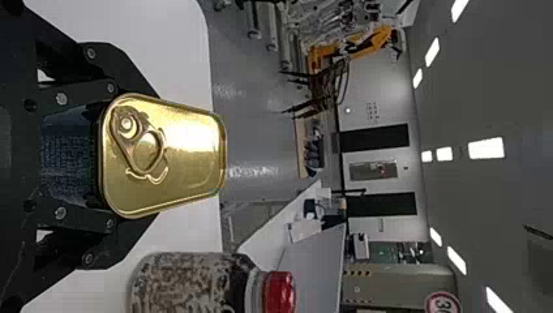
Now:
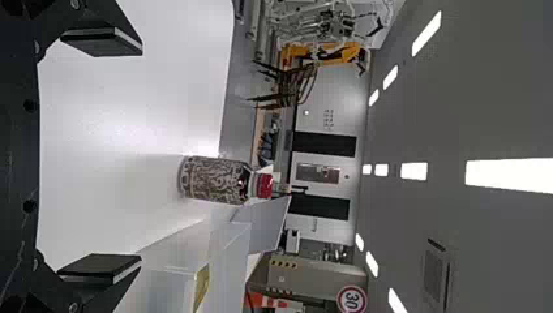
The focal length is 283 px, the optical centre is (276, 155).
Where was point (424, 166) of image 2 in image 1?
[498, 141]
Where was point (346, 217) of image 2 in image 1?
[414, 211]
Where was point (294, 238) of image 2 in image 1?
[361, 242]
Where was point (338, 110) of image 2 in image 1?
[381, 100]
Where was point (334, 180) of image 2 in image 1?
[392, 174]
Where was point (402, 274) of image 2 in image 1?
[499, 269]
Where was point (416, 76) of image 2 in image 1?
[464, 42]
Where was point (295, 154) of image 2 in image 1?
[345, 155]
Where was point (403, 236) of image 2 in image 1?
[489, 225]
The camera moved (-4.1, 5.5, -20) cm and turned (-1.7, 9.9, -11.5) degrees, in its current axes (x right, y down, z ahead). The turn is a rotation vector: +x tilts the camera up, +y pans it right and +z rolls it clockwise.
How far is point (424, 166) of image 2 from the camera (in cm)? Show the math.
Same point in image 1: (498, 141)
Lens distortion: small
Corrected for the turn = (498, 141) rotated by (1.7, -9.9, 11.5) degrees = (427, 170)
Shift in y = 170 - 166 = 4 px, too small to triangulate
Estimated depth: about 449.1 cm
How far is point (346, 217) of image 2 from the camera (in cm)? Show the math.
Same point in image 1: (414, 211)
Lens distortion: small
Corrected for the turn = (414, 211) rotated by (1.7, -9.9, 11.5) degrees = (345, 219)
Shift in y = 219 - 217 = 2 px, too small to triangulate
Estimated depth: about 1027.4 cm
